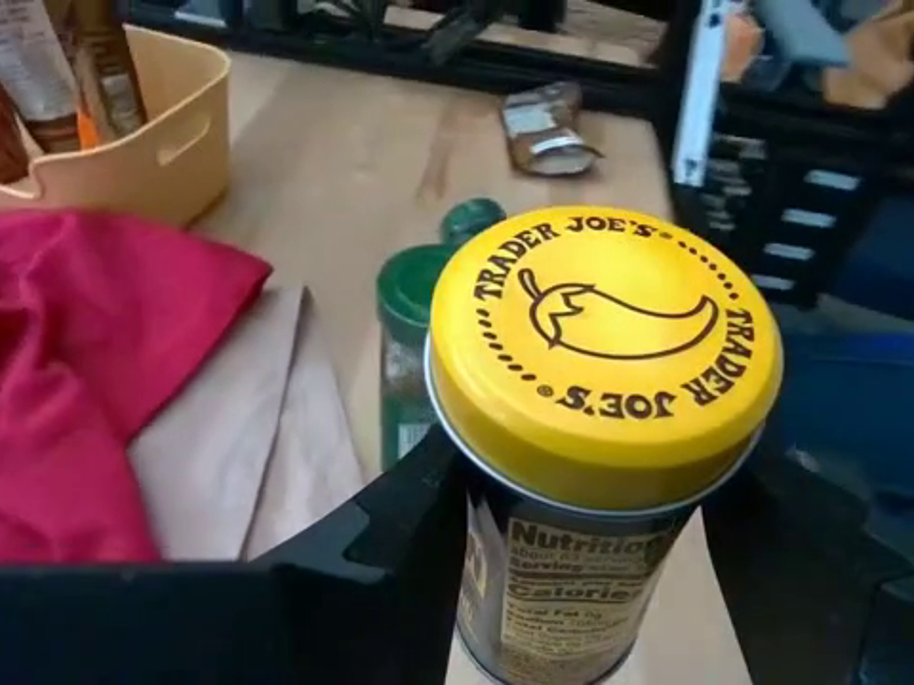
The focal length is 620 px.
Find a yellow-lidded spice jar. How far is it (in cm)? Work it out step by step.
Location: (602, 352)
Edges: (457, 445), (755, 445)
Size in the image = 755 − 457 = 298 px
Real size ≈ 3.6 cm
Distance = focal length × real size ÷ size in the image = 620 × 3.6 ÷ 298 = 7.5 cm
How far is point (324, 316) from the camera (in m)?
0.343
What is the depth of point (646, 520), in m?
0.076
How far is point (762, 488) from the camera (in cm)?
7.9
